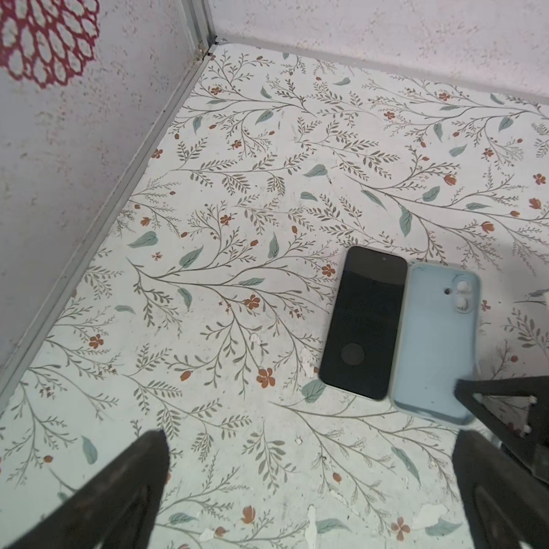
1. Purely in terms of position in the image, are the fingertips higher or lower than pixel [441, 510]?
higher
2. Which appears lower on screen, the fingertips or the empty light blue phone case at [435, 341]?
the fingertips
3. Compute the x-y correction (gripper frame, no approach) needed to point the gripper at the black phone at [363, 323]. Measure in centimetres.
right by 4.9 centimeters, down by 10.1 centimeters
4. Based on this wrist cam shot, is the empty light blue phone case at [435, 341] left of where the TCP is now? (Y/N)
N
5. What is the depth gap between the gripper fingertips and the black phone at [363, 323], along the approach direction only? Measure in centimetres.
around 20.0 centimeters
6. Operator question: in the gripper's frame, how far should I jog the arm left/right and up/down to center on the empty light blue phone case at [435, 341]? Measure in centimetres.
right by 12.1 centimeters, down by 11.2 centimeters
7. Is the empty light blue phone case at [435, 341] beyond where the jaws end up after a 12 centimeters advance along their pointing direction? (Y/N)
Y
